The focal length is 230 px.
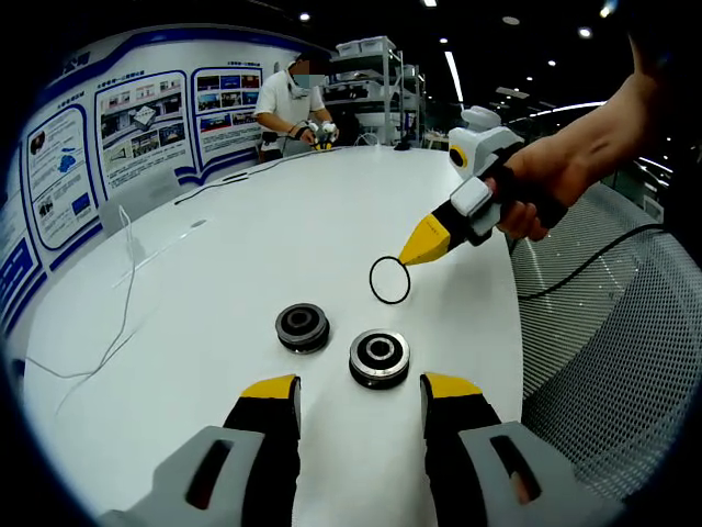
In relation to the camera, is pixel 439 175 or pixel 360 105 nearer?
pixel 439 175

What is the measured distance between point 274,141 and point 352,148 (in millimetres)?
577

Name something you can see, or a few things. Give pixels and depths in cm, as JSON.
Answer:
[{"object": "person", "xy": [291, 104], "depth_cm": 123.9}]

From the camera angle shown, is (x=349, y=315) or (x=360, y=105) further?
(x=360, y=105)

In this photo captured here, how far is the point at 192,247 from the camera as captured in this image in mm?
343

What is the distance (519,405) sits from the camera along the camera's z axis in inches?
4.56

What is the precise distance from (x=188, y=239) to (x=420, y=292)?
434 millimetres

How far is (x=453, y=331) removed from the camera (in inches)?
7.26

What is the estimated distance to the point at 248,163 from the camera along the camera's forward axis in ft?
7.541

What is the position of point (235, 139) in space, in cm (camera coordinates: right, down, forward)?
(-133.0, -141.3, 200.8)

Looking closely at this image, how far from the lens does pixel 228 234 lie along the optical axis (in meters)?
0.372

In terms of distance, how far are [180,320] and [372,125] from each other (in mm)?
2876

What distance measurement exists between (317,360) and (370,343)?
1.79 inches

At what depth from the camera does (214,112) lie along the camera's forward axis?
1616 millimetres

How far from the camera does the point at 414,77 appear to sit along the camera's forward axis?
8.143 feet

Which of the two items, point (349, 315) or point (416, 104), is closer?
point (349, 315)

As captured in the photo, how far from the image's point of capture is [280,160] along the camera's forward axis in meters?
1.175

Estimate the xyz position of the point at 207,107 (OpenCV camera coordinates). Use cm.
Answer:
(-146.7, -159.7, 151.4)
